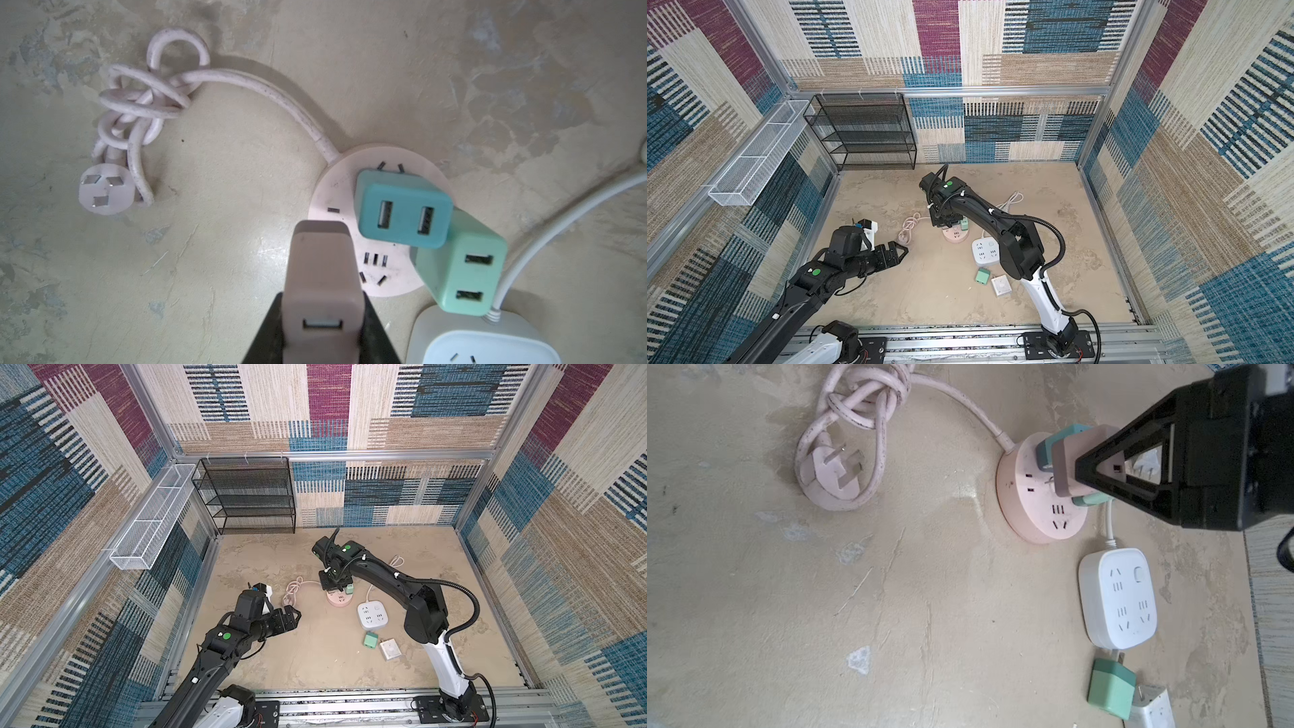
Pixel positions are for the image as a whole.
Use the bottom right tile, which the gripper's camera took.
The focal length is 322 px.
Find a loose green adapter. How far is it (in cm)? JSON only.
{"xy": [1111, 690], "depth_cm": 32.3}
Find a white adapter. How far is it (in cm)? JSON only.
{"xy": [1153, 725], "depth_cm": 33.8}
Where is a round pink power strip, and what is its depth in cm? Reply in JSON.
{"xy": [1030, 505], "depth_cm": 29.2}
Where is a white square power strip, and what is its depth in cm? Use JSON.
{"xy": [1118, 600], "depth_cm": 34.1}
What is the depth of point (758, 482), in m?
0.21
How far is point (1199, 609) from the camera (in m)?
0.50
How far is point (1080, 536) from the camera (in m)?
0.37
